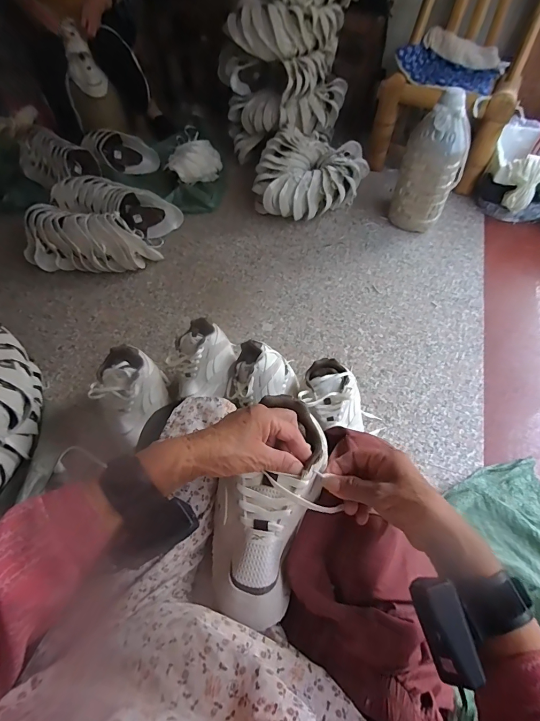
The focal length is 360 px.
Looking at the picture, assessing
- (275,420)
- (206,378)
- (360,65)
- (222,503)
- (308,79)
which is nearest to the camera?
(275,420)

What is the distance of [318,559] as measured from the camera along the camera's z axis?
36.9 cm

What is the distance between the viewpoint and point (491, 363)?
1.085 metres

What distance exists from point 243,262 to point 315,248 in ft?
0.892

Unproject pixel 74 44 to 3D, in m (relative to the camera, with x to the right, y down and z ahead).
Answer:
(-0.745, -1.202, 1.389)

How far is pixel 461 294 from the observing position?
119.7 centimetres

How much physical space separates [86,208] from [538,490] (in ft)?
5.239

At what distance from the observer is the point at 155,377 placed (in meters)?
0.848

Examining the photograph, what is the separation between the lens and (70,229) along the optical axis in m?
1.186

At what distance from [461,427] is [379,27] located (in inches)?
67.80

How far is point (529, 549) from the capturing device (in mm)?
749

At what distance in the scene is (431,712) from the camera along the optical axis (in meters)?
0.378

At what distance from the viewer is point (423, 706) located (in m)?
0.383

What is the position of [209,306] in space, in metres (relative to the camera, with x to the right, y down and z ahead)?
(-0.194, -0.173, 1.159)

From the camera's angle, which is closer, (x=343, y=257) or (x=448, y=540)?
(x=448, y=540)

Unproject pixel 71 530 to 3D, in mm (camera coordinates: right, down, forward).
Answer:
(-159, 137, 285)

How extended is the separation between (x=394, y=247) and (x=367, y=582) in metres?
1.222

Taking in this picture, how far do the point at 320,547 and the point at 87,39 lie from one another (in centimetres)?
188.7

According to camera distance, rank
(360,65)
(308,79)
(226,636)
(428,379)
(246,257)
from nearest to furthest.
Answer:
(226,636), (428,379), (246,257), (308,79), (360,65)

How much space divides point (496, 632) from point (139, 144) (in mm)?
1835

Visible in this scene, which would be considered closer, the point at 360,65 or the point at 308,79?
the point at 308,79

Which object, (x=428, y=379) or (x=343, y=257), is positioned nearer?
(x=428, y=379)

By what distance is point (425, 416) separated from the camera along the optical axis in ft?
3.075
